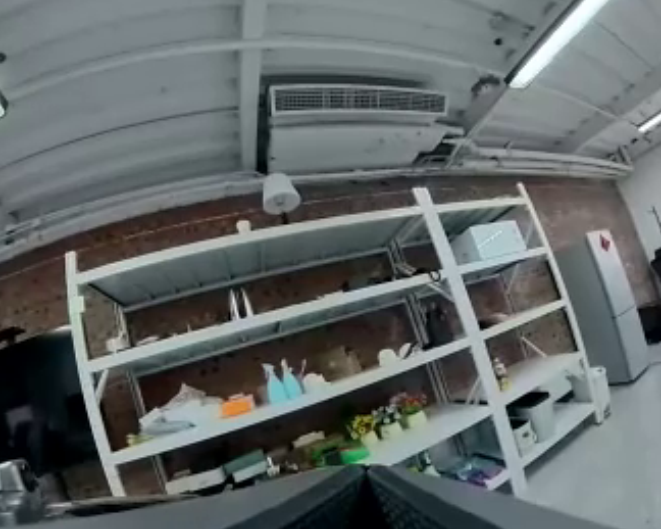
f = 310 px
Which is farther away in this picture, pixel column 613, row 250 or pixel column 168, row 135?
pixel column 613, row 250

Figure out whether pixel column 608, row 509 or pixel column 304, row 434 is nearer the camera.
pixel column 608, row 509

What distance separates pixel column 137, row 78 from the camera? (Unit: cm) No need to be exact. Write numbers in words.
one hundred fifty-eight centimetres

How far does the camera sit from pixel column 523, row 242? (Unit: cm) No need to be exact. Write numbers in words.
one hundred ninety-nine centimetres

Kindly provide the distance between pixel column 180, row 399 and pixel column 304, row 434. (Unit: cm) No need to be exact. Write numbers in words.
eighty-one centimetres

What's the camera's distance to pixel column 180, row 399? (Unit: cm) No need to be exact. Write numbers in words.
one hundred forty-five centimetres

